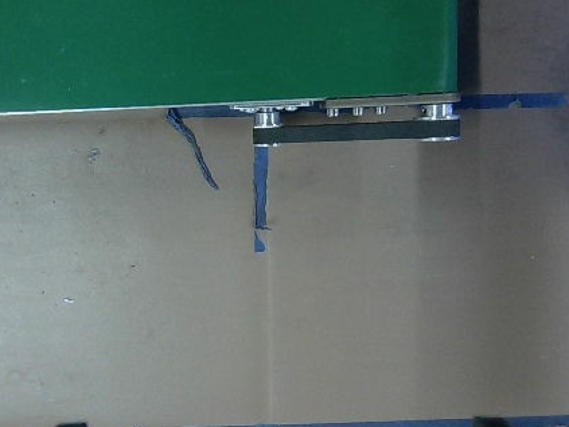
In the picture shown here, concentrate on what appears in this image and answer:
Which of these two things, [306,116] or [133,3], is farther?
[306,116]

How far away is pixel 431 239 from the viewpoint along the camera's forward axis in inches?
17.85

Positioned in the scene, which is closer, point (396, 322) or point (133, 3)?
point (133, 3)

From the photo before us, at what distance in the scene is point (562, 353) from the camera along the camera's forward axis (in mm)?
475

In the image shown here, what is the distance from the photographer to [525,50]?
437 millimetres

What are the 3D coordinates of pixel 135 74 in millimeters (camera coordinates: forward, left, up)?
(351, 86, 80)

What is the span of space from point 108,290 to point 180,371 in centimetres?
8.0

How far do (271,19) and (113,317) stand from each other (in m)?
0.237

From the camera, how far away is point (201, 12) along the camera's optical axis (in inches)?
13.79

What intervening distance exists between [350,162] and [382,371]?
0.156m

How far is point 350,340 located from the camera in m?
0.461

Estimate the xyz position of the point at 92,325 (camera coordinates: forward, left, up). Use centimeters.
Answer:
(44.4, 14.0, -8.1)

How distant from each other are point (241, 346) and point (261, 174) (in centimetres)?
12.7

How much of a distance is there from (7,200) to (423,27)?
0.297 metres

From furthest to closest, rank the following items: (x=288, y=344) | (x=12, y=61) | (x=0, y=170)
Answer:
1. (x=288, y=344)
2. (x=0, y=170)
3. (x=12, y=61)

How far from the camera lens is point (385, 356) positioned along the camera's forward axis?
1.526 ft

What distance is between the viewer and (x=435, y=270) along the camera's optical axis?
457 millimetres

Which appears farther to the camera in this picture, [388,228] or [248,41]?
[388,228]

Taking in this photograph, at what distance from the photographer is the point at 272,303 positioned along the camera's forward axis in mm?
452

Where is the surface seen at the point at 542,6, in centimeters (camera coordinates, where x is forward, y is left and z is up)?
(43.3, -17.4, 14.0)

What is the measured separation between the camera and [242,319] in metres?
0.452

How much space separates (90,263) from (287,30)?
214mm

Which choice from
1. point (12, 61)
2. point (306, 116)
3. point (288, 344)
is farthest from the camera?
point (288, 344)
